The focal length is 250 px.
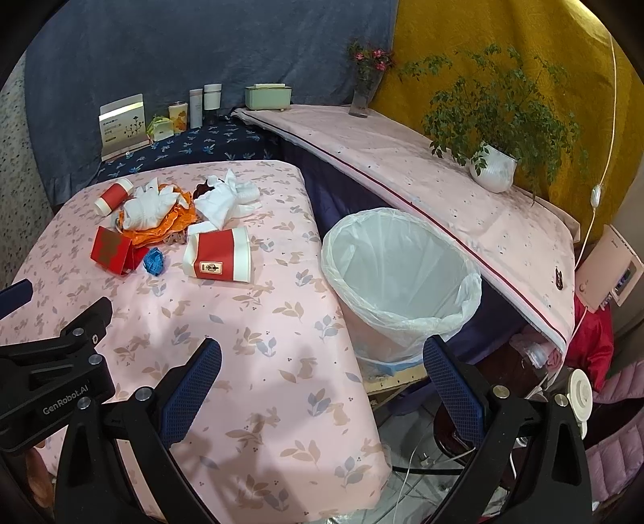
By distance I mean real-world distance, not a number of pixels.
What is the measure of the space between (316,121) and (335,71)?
521 millimetres

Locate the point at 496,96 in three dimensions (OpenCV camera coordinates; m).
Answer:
(0.508, -0.512, 0.459)

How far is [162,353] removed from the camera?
8.50 inches

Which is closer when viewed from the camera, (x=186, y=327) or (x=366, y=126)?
(x=186, y=327)

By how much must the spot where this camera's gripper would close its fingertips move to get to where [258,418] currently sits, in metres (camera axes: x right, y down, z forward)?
(-0.061, 0.098, 0.065)

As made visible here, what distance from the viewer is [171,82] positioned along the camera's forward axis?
0.681m

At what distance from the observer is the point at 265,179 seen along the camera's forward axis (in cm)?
49.8

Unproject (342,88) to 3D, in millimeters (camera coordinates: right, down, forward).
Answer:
(106, -1015, 1115)

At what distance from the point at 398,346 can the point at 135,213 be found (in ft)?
1.357

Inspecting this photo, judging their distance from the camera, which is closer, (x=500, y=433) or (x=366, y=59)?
(x=500, y=433)

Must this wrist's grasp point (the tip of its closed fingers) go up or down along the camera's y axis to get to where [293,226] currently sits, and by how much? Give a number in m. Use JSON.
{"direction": "up", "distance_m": 0.107}

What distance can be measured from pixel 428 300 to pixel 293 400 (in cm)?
35.1

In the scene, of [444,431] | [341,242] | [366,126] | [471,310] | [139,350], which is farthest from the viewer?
[366,126]

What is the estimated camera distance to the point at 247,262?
285 millimetres

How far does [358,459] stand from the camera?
0.177 metres

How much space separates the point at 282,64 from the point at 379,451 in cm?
137.3

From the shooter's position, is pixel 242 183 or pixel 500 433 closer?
pixel 500 433

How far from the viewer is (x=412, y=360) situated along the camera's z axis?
1.007 feet

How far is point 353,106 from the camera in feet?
3.492

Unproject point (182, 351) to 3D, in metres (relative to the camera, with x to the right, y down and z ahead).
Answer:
(-0.149, 0.084, 0.224)

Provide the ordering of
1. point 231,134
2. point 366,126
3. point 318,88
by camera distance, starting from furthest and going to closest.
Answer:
point 318,88
point 366,126
point 231,134

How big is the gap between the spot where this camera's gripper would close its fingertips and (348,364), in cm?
13.4

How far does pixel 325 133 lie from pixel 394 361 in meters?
0.655

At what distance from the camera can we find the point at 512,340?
449 millimetres

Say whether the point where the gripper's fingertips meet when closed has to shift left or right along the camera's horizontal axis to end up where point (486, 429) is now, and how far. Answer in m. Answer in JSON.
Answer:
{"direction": "right", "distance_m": 0.048}

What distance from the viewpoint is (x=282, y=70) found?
0.911 m

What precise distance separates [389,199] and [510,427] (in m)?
0.493
